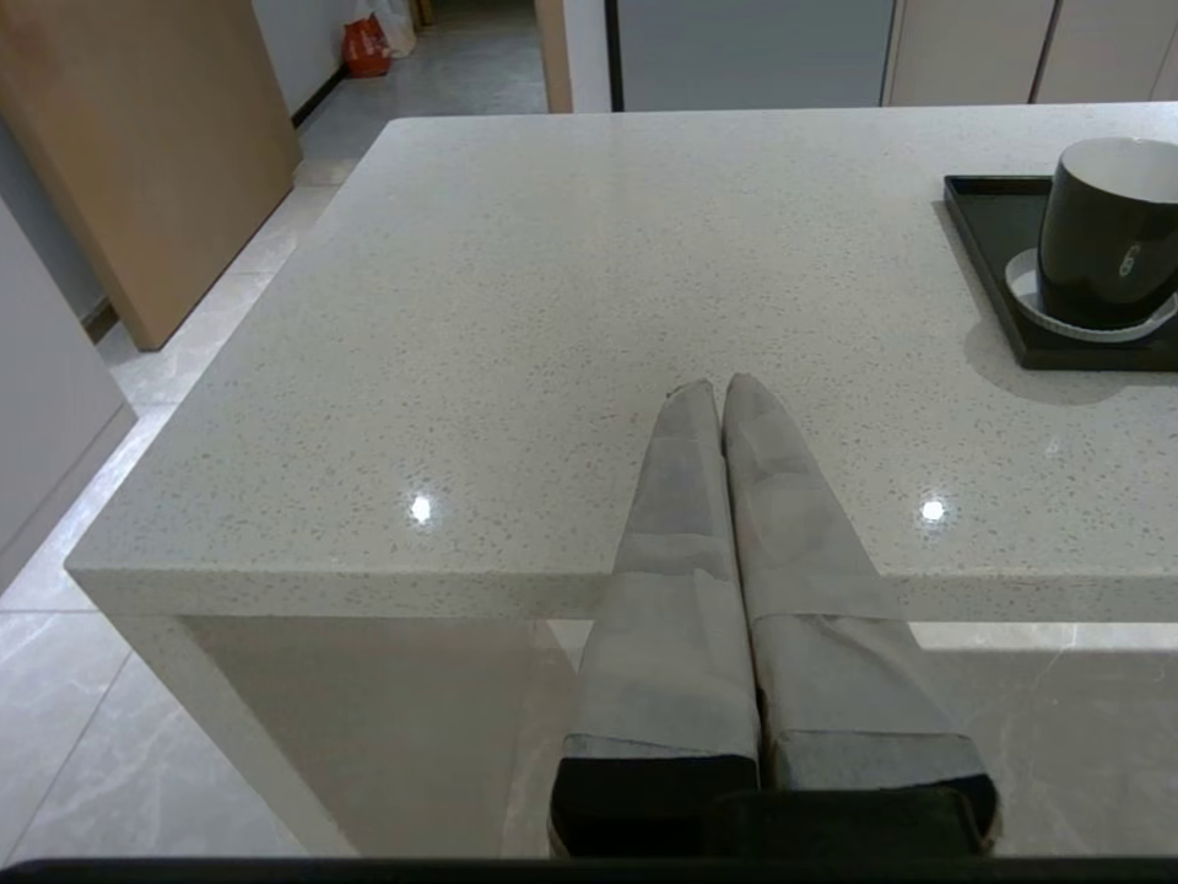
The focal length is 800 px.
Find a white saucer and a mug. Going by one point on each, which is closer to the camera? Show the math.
White saucer: at (1022, 265), depth ≈ 53.8 cm
Mug: at (1138, 198), depth ≈ 41.9 cm
Compare the depths: 41.9 < 53.8
Closer: mug
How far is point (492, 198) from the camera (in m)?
0.68
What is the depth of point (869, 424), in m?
0.45
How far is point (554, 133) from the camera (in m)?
0.78
